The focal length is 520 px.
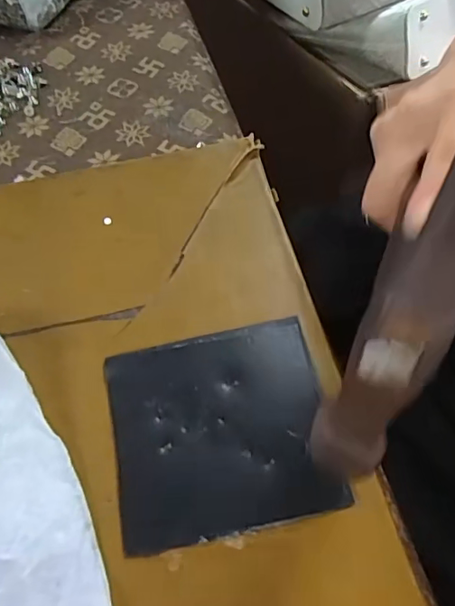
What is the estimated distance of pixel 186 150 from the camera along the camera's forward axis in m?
0.36

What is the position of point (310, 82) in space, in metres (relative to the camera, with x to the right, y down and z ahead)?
(0.118, -0.314, 0.699)

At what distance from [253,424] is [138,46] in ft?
1.06

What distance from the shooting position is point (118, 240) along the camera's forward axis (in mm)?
327

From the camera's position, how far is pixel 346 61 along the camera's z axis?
0.67m

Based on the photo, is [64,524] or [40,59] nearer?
[64,524]

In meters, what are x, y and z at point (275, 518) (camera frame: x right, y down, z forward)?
(0.023, 0.100, 0.254)

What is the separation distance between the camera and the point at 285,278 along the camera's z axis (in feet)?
1.02

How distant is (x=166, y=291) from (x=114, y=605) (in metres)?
0.15

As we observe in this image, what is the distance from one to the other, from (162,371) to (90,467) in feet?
0.19

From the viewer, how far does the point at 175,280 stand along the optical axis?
12.32 inches

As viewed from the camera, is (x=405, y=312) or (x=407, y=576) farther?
(x=407, y=576)

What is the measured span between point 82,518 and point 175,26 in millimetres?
380

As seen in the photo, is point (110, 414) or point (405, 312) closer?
point (405, 312)

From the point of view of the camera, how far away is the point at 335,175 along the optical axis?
0.75 meters

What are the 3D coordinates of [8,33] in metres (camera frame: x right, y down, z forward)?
(-0.184, -0.229, 0.424)

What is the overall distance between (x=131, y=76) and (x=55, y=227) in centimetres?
15.5

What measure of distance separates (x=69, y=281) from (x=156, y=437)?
0.11 m

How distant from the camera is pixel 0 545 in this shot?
0.25 metres

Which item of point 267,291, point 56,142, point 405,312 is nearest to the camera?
point 405,312

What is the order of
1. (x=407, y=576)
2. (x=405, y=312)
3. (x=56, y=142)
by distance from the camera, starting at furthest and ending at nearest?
(x=56, y=142)
(x=407, y=576)
(x=405, y=312)

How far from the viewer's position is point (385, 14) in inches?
22.66

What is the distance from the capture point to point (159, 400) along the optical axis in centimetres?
28.0
